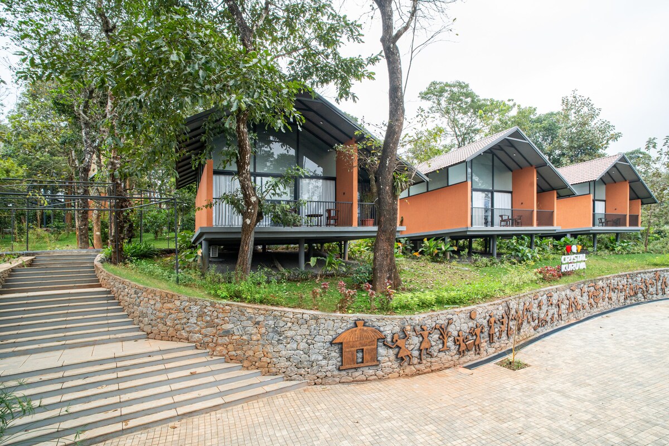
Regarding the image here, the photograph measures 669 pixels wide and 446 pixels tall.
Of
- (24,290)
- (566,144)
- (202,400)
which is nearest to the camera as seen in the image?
(202,400)

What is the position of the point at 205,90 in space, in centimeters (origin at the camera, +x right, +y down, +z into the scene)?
(-273, -282, 703)

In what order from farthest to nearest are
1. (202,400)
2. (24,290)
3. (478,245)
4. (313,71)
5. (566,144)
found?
(566,144), (478,245), (313,71), (24,290), (202,400)

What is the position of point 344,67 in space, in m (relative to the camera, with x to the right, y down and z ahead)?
(0.36, -5.44, 11.56)

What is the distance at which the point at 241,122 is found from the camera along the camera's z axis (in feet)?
30.3

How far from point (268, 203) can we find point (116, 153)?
6071 millimetres

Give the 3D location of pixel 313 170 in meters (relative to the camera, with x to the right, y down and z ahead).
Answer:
(-0.85, -2.09, 13.10)

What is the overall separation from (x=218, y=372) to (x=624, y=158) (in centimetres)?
2525

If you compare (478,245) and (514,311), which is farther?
(478,245)

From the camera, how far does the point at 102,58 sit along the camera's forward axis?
6.96m

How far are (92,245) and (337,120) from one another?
15.8m

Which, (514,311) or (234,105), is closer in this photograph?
(234,105)

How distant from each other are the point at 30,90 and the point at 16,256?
9.50 meters

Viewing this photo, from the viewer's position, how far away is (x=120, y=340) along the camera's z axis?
7.65m

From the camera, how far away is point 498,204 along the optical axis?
17.5 meters

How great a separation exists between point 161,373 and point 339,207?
7.90 metres

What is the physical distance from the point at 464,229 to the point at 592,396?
8774mm

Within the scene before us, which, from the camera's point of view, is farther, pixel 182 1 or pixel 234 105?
pixel 182 1

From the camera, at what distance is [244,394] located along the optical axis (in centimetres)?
639

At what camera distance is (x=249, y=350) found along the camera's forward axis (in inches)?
283

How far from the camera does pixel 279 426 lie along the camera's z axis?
18.2 ft

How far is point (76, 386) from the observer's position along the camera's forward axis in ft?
19.1

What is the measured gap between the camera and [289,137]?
12773 mm
